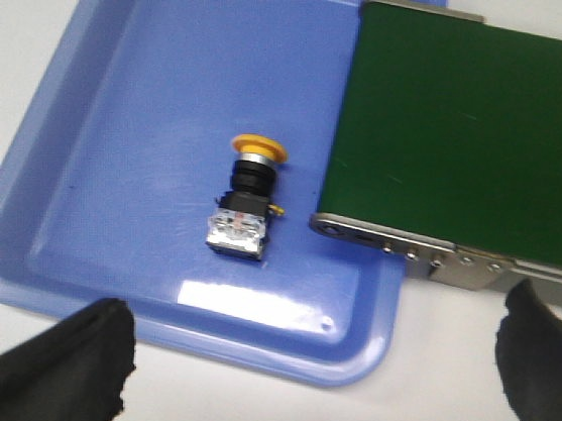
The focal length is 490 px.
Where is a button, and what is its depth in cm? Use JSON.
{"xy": [244, 198], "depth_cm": 31.2}
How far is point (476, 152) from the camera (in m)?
0.288
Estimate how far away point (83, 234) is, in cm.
33.3
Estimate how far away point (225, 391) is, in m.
0.303
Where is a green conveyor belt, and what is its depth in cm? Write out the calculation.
Position in the image: (484, 140)
Opposite edges: (471, 288), (531, 36)
Size in the image = √((531 - 471)² + (288 - 36)²) = 259 px
Physical size ≈ 16.5 cm
Depth = focal length × physical size / size in the image = 490 × 16.5 / 259 = 31.2 cm
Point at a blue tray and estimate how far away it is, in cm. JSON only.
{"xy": [121, 121], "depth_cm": 36.1}
